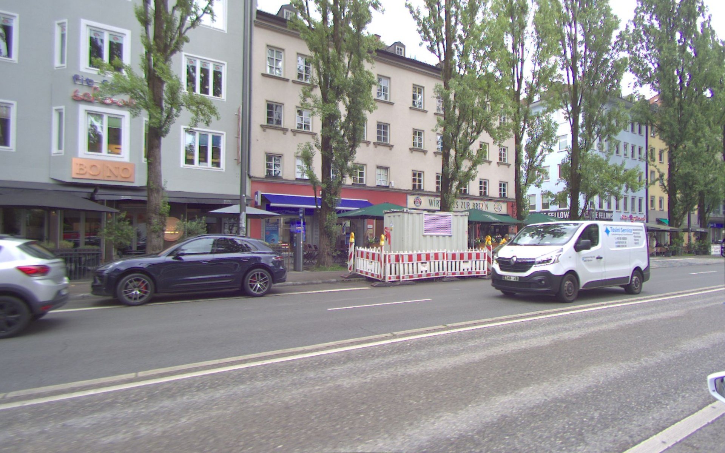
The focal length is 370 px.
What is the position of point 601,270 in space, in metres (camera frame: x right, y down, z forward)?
(6.01, 1.02, 9.46)

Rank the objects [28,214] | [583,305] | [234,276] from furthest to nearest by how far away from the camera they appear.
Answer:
[28,214] > [234,276] > [583,305]

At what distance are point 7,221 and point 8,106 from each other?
20.6ft

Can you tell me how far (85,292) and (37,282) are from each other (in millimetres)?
686

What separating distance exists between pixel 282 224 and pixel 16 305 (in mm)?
21316

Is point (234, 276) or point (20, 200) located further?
point (20, 200)

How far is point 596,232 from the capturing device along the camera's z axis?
10019 mm

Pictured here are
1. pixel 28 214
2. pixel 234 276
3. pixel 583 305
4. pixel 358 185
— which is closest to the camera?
pixel 583 305

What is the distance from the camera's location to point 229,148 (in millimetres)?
20755

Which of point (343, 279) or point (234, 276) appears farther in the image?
point (343, 279)

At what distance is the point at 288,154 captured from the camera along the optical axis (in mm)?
22551

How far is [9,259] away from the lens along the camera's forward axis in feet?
19.0

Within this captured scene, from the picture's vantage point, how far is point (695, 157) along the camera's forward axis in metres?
32.6

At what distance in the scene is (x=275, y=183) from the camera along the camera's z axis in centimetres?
2213

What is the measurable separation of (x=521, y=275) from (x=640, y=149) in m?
46.9

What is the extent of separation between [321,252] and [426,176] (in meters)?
13.7

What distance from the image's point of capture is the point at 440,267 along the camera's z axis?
13.9 m

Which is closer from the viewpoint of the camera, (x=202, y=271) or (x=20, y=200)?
(x=202, y=271)

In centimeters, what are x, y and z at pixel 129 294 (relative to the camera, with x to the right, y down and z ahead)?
(-541, 144, 854)

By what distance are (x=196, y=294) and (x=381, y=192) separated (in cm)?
1761

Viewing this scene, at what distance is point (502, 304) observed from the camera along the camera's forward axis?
8.21m

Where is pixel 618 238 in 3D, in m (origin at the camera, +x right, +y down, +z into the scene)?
(6.82, 0.23, 10.00)

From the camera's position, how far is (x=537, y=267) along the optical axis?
354 inches
